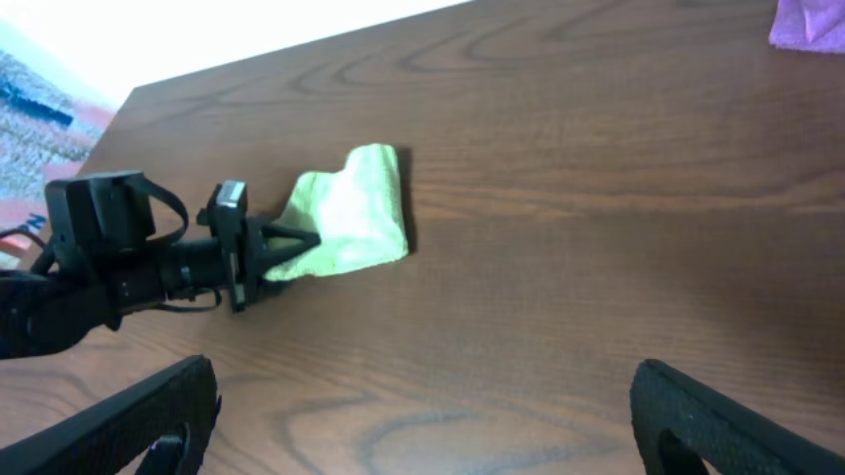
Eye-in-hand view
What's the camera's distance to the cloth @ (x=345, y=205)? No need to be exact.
462 mm
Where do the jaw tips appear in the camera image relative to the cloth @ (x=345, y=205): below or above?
Below
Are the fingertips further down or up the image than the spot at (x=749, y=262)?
Down
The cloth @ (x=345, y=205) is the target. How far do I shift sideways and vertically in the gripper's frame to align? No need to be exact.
Left by 82 mm, then down by 91 mm
